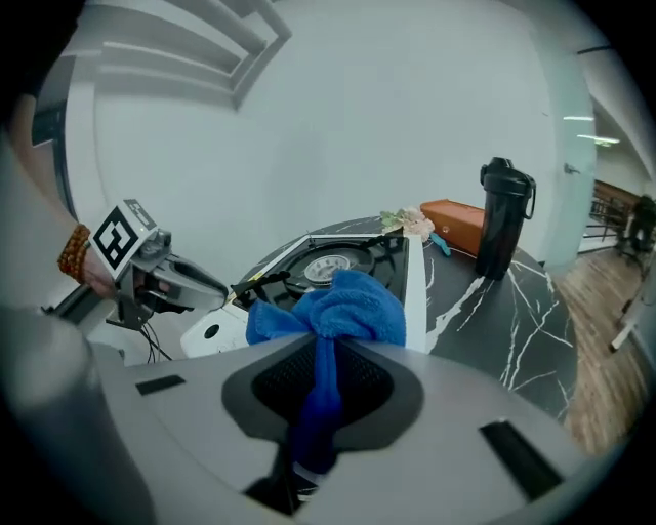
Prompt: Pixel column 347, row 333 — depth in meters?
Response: Roughly 0.099 m.

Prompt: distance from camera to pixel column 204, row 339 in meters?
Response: Roughly 0.141 m.

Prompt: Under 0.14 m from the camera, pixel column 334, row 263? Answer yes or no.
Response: No.

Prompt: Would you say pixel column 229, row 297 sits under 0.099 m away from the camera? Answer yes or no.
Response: No.

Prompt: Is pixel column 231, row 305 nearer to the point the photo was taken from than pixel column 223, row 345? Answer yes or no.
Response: No.

